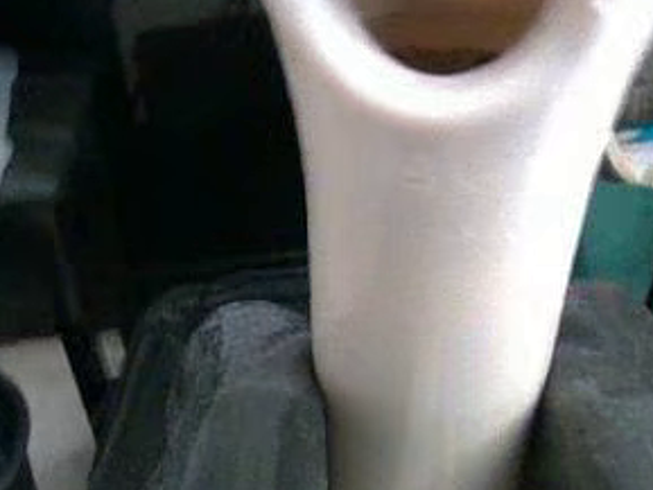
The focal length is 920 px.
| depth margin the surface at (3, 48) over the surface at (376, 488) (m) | 0.834 |
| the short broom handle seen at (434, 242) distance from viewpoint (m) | 0.066 |
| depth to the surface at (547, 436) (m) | 0.078 |
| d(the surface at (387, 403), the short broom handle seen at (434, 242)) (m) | 0.018 |
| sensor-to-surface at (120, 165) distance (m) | 0.995 |
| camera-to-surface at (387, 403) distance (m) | 0.077 |
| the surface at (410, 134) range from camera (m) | 0.062 |
